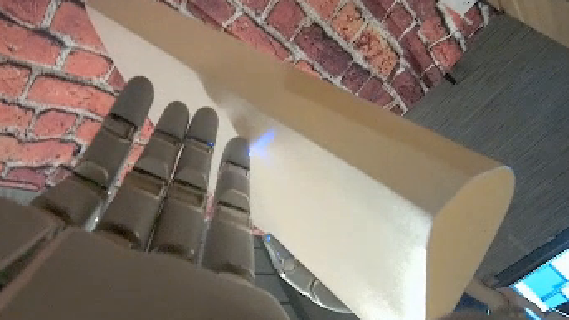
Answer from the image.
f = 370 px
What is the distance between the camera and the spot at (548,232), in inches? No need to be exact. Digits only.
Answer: 65
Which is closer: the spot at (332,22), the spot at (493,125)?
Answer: spot at (332,22)
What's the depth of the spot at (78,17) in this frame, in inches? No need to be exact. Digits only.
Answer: 22
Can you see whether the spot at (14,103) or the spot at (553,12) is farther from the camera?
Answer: spot at (553,12)
